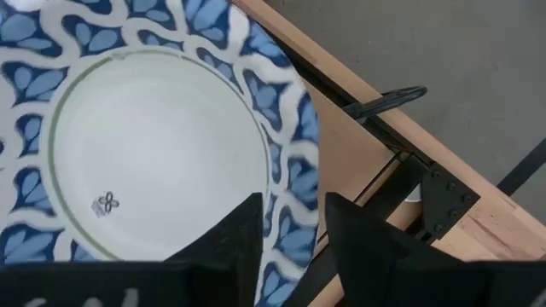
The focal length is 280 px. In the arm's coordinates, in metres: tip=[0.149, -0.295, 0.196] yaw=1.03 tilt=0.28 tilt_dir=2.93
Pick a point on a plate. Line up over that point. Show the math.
Plate: pixel (159, 122)
Going straight down, the gripper lands at: (297, 197)
Error right in the picture ~ -0.073 m
Error up in the picture ~ 0.032 m
Picture right, in the arm's axes = (cos(yaw), sin(yaw)) = (cos(1.03), sin(1.03)) = (0.515, 0.857)
Picture up, in the arm's axes = (-sin(yaw), cos(yaw)) = (-0.857, 0.515)
Move = error right * picture right + error up * picture up = -0.073 * (0.515, 0.857) + 0.032 * (-0.857, 0.515) = (-0.065, -0.046) m
New position = tip + move = (0.149, -0.295) + (-0.065, -0.046) = (0.084, -0.341) m
Length of the move = sqrt((-0.065)**2 + (-0.046)**2) = 0.080 m
Lined up before the move (within 0.02 m)? 0.080 >= 0.02, so no
